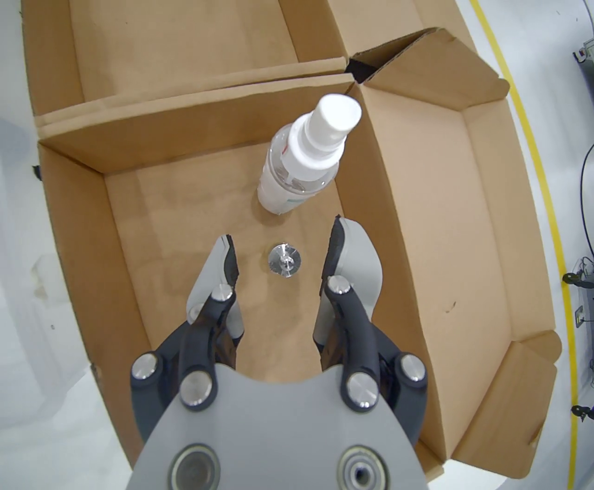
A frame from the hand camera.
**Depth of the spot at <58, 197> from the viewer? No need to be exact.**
13 centimetres

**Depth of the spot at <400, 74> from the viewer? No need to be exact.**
16 centimetres

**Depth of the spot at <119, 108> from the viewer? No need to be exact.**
13 centimetres

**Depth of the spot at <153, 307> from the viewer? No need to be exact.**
19 centimetres

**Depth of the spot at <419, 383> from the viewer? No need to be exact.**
6 centimetres

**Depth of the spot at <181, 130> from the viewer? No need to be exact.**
16 centimetres

